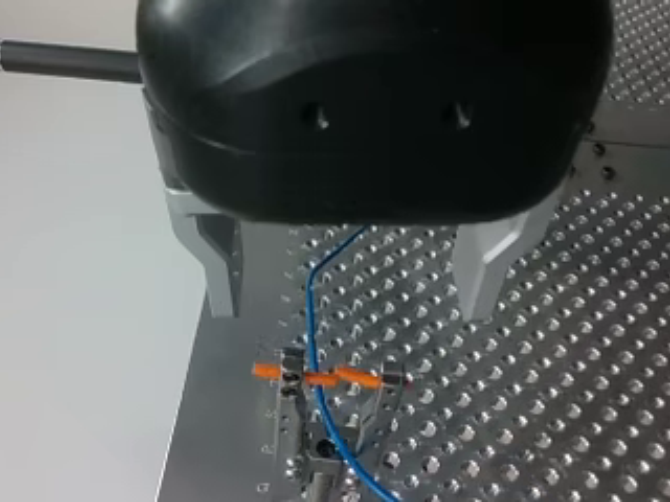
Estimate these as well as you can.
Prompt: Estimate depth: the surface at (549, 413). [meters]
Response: 0.352 m.

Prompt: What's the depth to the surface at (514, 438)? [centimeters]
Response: 33.8 cm.

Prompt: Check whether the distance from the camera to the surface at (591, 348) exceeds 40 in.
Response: No.

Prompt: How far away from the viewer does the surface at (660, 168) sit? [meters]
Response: 0.520 m.

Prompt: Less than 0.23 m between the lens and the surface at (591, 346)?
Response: No.

